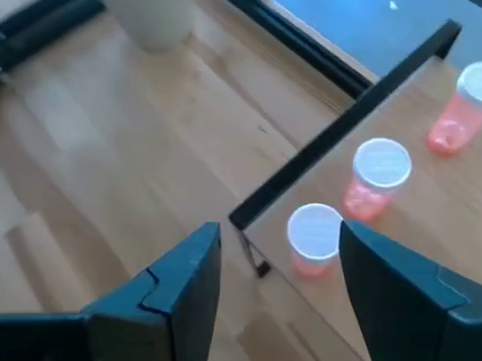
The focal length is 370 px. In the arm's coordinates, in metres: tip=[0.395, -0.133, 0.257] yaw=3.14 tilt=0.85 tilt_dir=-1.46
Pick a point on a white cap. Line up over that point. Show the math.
White cap: pixel (316, 219)
Spot straight below the gripper: (296, 323)
Error right in the image ≈ 0.013 m
Error up in the image ≈ 0.025 m
Image right, in the arm's axes = (cos(yaw), sin(yaw)) = (cos(3.14), sin(3.14)) = (-1.000, 0.002)
Image up, in the arm's axes = (-sin(yaw), cos(yaw)) = (-0.002, -1.000)
Move = error right × image right + error up × image up = 0.013 × (-1.000, 0.002) + 0.025 × (-0.002, -1.000) = (-0.013, -0.025) m
Target = tip + move = (0.395, -0.133) + (-0.013, -0.025) = (0.382, -0.158) m
Length of the move = √((-0.013)² + (-0.025)²) = 0.028 m
Lined up already (within 0.02 m)? 0.028 ≥ 0.02, so no
